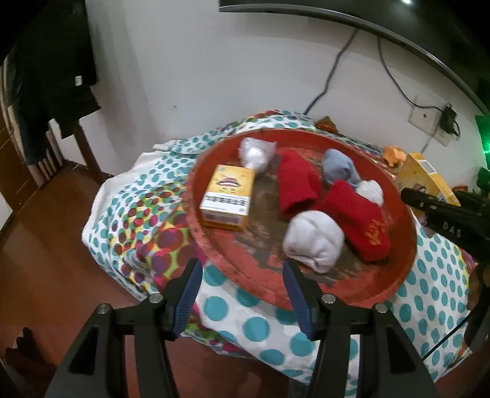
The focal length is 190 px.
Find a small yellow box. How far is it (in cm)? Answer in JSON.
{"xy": [228, 197], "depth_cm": 21.0}
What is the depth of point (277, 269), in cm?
18.6
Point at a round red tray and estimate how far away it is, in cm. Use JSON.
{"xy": [395, 285], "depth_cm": 12.7}
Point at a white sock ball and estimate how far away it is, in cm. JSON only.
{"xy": [312, 242], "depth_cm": 16.6}
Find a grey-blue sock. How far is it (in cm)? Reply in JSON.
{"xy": [338, 167], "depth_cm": 23.8}
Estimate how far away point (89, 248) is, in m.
0.35
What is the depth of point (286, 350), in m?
0.13
